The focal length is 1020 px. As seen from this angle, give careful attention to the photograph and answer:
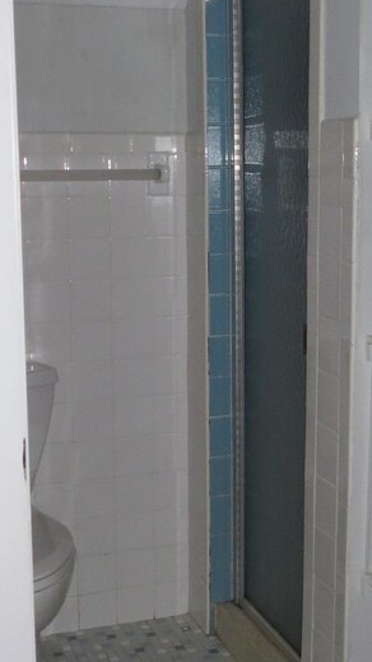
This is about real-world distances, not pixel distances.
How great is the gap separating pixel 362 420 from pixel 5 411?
84 cm

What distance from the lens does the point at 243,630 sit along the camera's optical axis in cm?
267

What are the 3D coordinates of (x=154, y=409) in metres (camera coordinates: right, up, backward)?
(-0.09, -0.22, -2.89)

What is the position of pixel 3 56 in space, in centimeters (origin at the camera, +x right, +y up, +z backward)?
(-24, 36, -135)

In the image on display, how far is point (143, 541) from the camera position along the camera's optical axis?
9.60 feet

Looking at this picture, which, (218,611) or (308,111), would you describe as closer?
(308,111)

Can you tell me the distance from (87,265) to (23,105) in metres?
0.45

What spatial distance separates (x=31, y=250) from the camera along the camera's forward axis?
8.87ft

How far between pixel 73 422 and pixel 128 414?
0.16m

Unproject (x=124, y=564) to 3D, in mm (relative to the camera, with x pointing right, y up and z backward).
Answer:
(-175, -668, -2920)

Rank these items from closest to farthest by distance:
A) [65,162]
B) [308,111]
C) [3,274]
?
[3,274] < [308,111] < [65,162]

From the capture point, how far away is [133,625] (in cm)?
294

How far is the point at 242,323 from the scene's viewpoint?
108 inches

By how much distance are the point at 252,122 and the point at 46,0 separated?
0.61m

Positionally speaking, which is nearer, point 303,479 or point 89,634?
point 303,479

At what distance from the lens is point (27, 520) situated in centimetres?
145

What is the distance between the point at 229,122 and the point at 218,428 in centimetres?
82

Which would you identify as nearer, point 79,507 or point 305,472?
point 305,472

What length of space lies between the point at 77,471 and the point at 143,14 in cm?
125

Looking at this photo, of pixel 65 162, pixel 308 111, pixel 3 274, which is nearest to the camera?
pixel 3 274

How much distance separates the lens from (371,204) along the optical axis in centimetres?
194

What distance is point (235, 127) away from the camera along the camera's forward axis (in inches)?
104

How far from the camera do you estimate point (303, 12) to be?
226 cm
